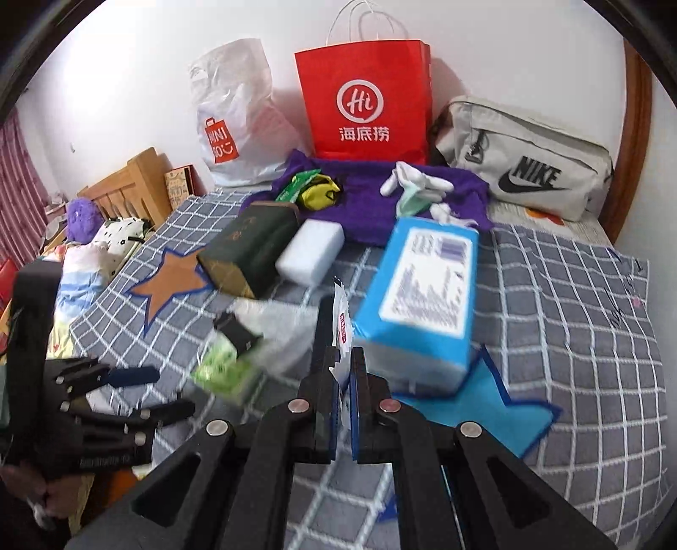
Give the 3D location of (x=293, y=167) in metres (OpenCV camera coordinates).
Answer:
(-0.099, -0.237, 0.469)

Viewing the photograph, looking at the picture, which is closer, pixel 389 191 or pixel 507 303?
pixel 507 303

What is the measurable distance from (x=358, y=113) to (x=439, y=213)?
0.798ft

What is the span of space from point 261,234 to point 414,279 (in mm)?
174

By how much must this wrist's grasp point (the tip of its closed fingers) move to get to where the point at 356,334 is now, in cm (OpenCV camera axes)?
(0.8, -0.3, 5.7)

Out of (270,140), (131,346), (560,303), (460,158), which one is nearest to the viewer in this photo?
(560,303)

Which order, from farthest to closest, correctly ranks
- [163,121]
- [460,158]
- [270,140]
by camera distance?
[163,121], [270,140], [460,158]

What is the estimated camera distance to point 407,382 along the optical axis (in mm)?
208

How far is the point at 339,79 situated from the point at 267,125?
164 mm

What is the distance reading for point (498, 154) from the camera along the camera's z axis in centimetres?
33.8

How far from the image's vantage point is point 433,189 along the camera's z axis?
1.208ft

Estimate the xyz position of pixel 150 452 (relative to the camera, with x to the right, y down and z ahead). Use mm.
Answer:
(-113, 96, 97)

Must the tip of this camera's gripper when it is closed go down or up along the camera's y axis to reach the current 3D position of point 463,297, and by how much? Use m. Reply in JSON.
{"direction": "up", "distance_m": 0.029}

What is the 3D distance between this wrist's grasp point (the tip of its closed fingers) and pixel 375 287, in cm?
9.3

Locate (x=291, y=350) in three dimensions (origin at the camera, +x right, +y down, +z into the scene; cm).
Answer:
(-5.1, 6.0, 24.1)

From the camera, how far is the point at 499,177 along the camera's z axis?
0.359m

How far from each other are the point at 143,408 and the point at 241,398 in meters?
0.093

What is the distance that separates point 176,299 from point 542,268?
503mm

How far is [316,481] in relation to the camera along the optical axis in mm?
159

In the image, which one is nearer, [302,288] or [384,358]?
[384,358]

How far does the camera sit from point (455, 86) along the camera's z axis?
37.5 centimetres

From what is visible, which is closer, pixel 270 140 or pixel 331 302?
pixel 331 302

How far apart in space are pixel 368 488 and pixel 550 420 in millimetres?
160

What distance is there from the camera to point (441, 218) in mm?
320

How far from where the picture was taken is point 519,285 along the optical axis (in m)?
0.251

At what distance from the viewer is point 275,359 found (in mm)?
233

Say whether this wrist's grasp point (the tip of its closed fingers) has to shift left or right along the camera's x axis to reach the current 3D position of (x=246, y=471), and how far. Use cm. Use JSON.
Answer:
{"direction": "left", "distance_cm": 2.3}
